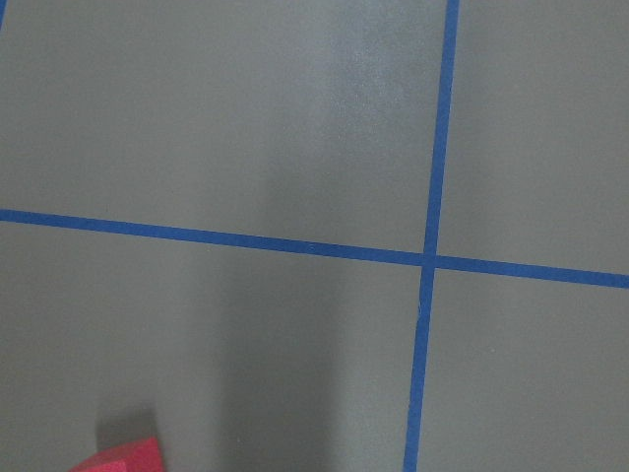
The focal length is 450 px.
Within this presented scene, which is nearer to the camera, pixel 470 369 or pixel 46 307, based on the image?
pixel 470 369

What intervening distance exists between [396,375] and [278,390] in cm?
9.4

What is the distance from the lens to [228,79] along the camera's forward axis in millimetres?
384

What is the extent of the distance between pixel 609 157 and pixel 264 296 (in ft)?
0.964

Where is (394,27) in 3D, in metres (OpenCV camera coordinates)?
(0.066, -0.173, 0.376)

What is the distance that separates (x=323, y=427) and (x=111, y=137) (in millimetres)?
297

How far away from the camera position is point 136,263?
14.88 inches

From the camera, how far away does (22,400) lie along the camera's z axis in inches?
14.75

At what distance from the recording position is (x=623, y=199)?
351 millimetres

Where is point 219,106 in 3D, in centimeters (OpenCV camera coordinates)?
(-8.1, -10.9, 38.3)

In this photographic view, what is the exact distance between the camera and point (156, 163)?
1.258 feet

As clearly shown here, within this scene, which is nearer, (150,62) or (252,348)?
(252,348)

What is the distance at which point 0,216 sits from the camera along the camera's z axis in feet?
1.278

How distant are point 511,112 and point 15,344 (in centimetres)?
45.0

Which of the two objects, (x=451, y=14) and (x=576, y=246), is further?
(x=451, y=14)

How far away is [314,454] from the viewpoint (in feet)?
1.163

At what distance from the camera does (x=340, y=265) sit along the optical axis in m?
0.365

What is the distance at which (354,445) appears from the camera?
0.353 meters

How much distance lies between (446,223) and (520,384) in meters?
0.135

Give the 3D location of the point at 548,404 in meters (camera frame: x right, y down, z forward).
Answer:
(0.178, 0.128, 0.345)

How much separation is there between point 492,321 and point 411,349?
0.216 feet
